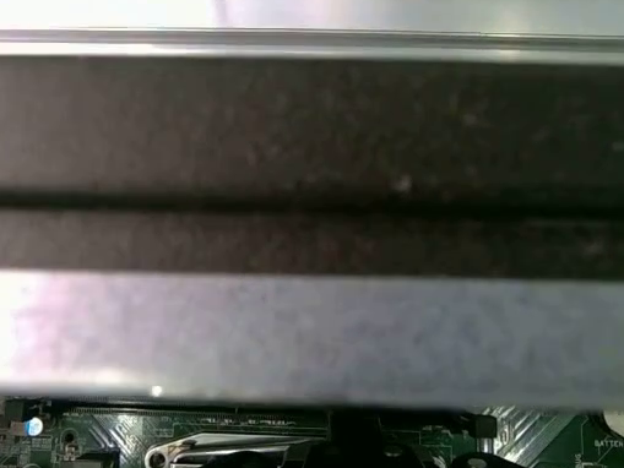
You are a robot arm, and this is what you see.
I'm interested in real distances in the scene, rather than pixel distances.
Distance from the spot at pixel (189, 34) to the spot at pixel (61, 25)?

5.7 cm

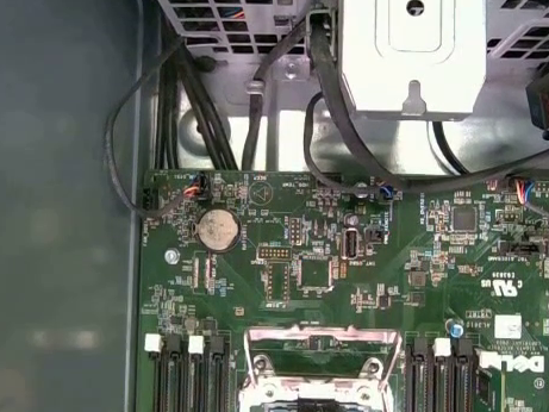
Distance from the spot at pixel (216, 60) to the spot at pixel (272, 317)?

14.0 cm

